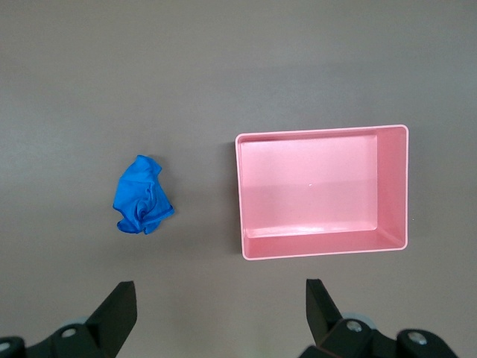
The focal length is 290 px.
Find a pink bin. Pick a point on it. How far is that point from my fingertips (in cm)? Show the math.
Where the fingertips would meet: pixel (221, 285), depth: about 16.4 cm
Pink bin: pixel (323, 192), depth: about 63.5 cm
Ahead = object depth - fingertip depth = 63.5 - 16.4 = 47.1 cm
Right of the fingertips: about 19.5 cm
Down from the fingertips: about -3.4 cm
Straight-line distance = sqrt(ahead^2 + right^2 + down^2) = sqrt(47.1^2 + 19.5^2 + (-3.4)^2) = 51.1 cm
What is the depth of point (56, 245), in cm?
64.8
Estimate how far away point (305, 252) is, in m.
0.56
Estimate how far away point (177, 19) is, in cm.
58.6
